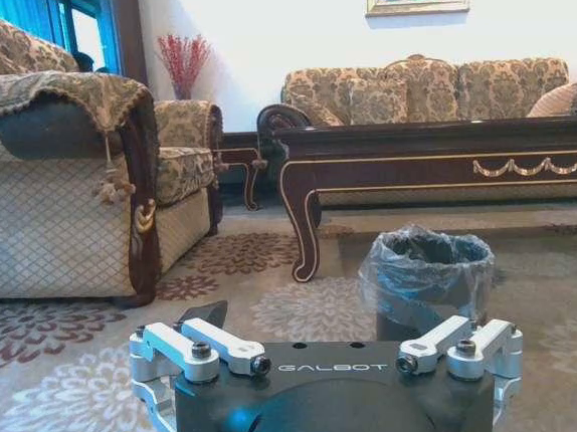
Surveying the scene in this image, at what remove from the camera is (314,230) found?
1312 mm

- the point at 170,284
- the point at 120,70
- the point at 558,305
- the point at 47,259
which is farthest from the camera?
the point at 120,70

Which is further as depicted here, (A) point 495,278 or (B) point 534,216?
(B) point 534,216

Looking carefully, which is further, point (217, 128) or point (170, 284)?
point (217, 128)

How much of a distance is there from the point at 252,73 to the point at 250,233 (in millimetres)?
1714

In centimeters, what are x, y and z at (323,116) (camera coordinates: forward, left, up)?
(248.4, -21.8, 62.7)

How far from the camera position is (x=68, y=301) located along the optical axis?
126.2 centimetres

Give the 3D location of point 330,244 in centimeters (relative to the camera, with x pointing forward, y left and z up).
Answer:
(176.1, -18.6, -12.8)

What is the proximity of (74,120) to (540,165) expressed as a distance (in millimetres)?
1316

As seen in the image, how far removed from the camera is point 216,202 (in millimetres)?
1986

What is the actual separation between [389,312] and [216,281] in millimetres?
778

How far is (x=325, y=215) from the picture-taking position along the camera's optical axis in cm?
234.8

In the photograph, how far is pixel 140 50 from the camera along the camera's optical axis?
3.156 m

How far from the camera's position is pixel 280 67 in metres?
3.181

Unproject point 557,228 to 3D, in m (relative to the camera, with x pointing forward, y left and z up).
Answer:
(1.817, -1.265, -0.059)

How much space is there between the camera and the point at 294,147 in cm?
124.5

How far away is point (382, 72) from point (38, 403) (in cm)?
278.4

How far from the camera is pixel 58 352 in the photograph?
3.197 ft

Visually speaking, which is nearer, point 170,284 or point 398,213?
point 170,284

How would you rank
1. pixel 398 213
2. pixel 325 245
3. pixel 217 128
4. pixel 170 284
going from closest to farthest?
pixel 170 284
pixel 325 245
pixel 217 128
pixel 398 213

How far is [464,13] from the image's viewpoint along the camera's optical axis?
9.848ft

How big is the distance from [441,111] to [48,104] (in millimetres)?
2593

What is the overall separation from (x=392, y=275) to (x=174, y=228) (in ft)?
3.136
